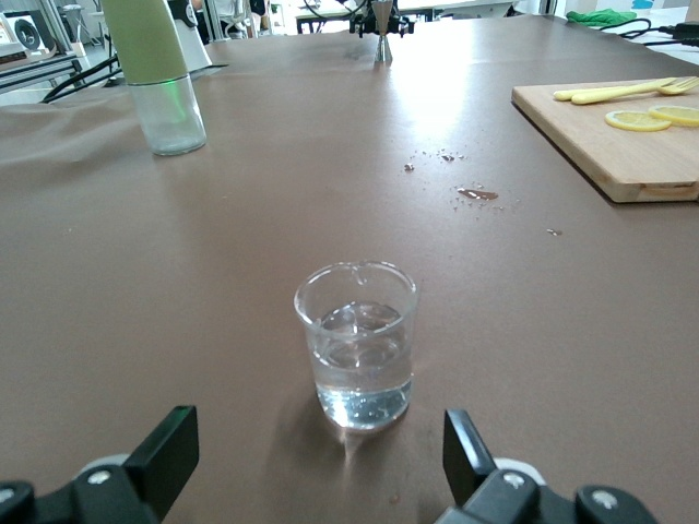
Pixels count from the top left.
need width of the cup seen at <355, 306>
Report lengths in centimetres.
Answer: 4.5 centimeters.
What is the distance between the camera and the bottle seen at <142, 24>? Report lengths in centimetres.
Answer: 44.1 centimeters.
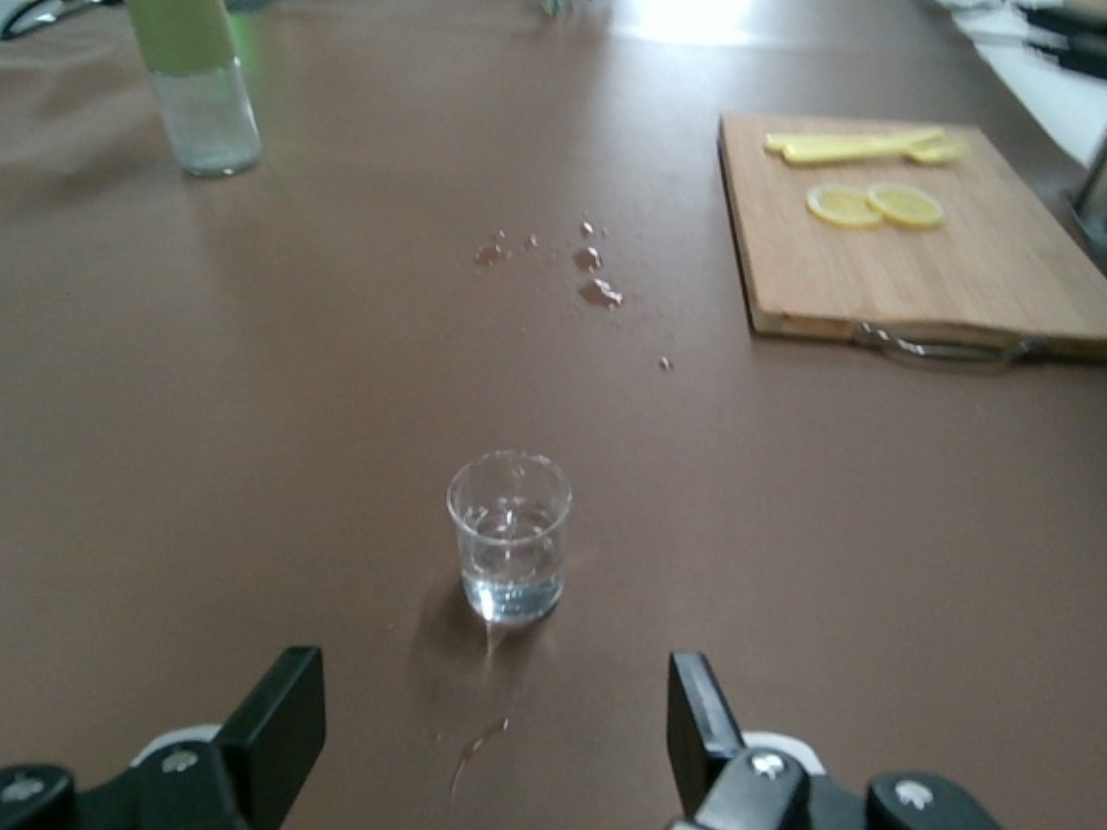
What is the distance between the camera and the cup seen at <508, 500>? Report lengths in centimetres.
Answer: 36.2 centimeters.
